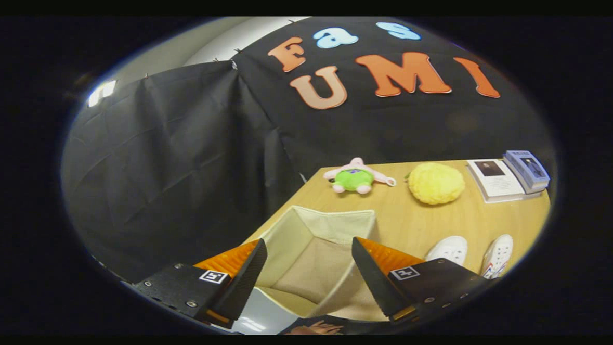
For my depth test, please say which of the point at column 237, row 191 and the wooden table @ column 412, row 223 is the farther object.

The point at column 237, row 191 is farther.

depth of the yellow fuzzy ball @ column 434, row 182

Roughly 0.320 meters from the viewpoint.

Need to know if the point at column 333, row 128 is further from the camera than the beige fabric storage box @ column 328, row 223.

yes

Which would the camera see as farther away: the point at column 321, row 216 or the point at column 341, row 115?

Looks like the point at column 341, row 115.

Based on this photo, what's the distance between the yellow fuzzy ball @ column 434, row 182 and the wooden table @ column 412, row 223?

My estimate is 0.127 meters.

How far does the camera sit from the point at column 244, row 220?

The camera is 0.924 meters from the point at column 244, row 220.

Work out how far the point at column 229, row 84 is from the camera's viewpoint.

0.806 meters from the camera.

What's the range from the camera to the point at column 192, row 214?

Close to 0.701 meters.

